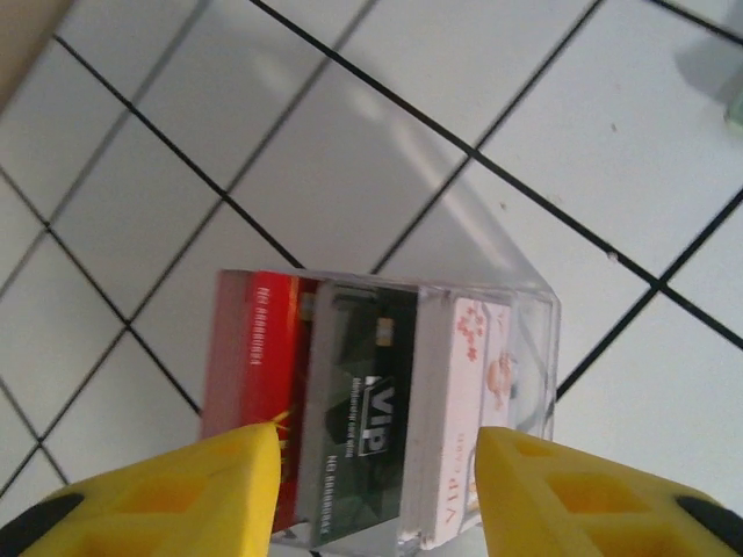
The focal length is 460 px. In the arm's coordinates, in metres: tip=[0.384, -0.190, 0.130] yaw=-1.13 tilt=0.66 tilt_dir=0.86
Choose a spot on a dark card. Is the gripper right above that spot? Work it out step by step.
Dark card: at (366, 406)
Going straight down, the gripper lands at: (435, 405)
Gap right in the image: about -0.028 m
Gap up in the image: about -0.002 m
Image right, in the arm's axes = (cos(yaw), sin(yaw)) = (cos(-1.13), sin(-1.13)) = (0.427, -0.904)
Image up, in the arm's axes = (-sin(yaw), cos(yaw)) = (0.904, 0.427)
Move = gap right * image right + gap up * image up = -0.028 * (0.427, -0.904) + (-0.002) * (0.904, 0.427) = (-0.014, 0.024) m
Goal = tip + move = (0.384, -0.190) + (-0.014, 0.024) = (0.370, -0.166) m
Length of the move = sqrt((-0.014)^2 + 0.024^2) = 0.028 m
Lined up (within 0.02 m)? 0.028 >= 0.02, so no
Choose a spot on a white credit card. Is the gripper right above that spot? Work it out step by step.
White credit card: at (476, 396)
Going straight down, the gripper lands at: (435, 405)
Gap right in the image: about 0.013 m
Gap up in the image: about 0.003 m
Image right, in the arm's axes = (cos(yaw), sin(yaw)) = (cos(-1.13), sin(-1.13)) = (0.427, -0.904)
Image up, in the arm's axes = (-sin(yaw), cos(yaw)) = (0.904, 0.427)
Move = gap right * image right + gap up * image up = 0.013 * (0.427, -0.904) + 0.003 * (0.904, 0.427) = (0.008, -0.010) m
Goal = tip + move = (0.384, -0.190) + (0.008, -0.010) = (0.392, -0.200) m
Length of the move = sqrt(0.008^2 + (-0.010)^2) = 0.013 m
Lined up (within 0.02 m)? 0.013 < 0.02, so yes
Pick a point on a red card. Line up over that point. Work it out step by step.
Red card: at (250, 361)
Going straight down, the gripper lands at: (435, 405)
Gap right in the image: about -0.060 m
Gap up in the image: about 0.015 m
Image right, in the arm's axes = (cos(yaw), sin(yaw)) = (cos(-1.13), sin(-1.13)) = (0.427, -0.904)
Image up, in the arm's axes = (-sin(yaw), cos(yaw)) = (0.904, 0.427)
Move = gap right * image right + gap up * image up = -0.060 * (0.427, -0.904) + 0.015 * (0.904, 0.427) = (-0.012, 0.061) m
Goal = tip + move = (0.384, -0.190) + (-0.012, 0.061) = (0.372, -0.129) m
Length of the move = sqrt((-0.012)^2 + 0.061^2) = 0.062 m
Lined up before moving (within 0.02 m)? 0.062 >= 0.02, so no
